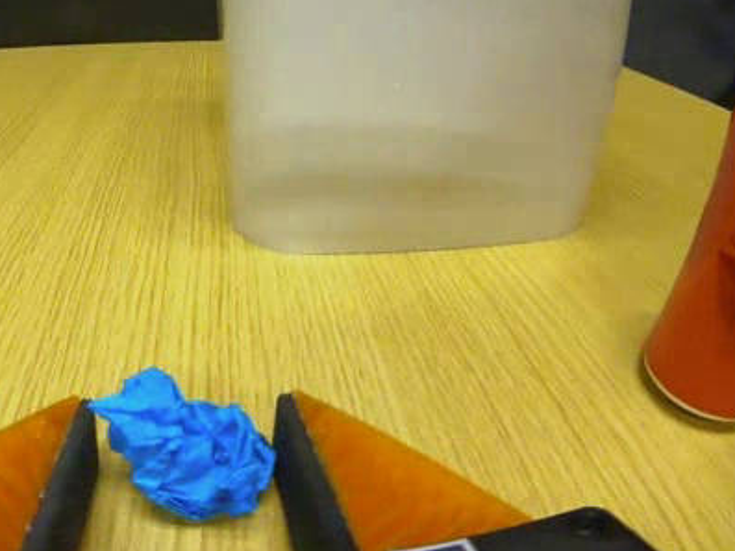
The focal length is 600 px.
Question: quick q: the blue crumpled paper located at <186, 450> farther from cam than the spot at <99, 250>?
Answer: no

Question: quick q: the spot at <6, 91> farther from cam than the spot at <537, 459>?
Answer: yes

Question: quick q: the spot at <197, 165> farther from cam than the spot at <252, 60>?
Answer: yes

Question: quick q: the spot at <424, 415> farther from cam than the spot at <576, 204>?
Answer: no

Question: Estimate, in the real 3D scene, the distance from the spot at <252, 60> to the blue crumpled paper located at <186, 450>.
Answer: 6.2 inches

Question: Distance, the spot at <576, 204> to the spot at <537, 459>?
Answer: 6.1 inches

Question: Judging from the image, how far is the spot at <424, 415> from the spot at <6, 91>?
Answer: 17.7 inches

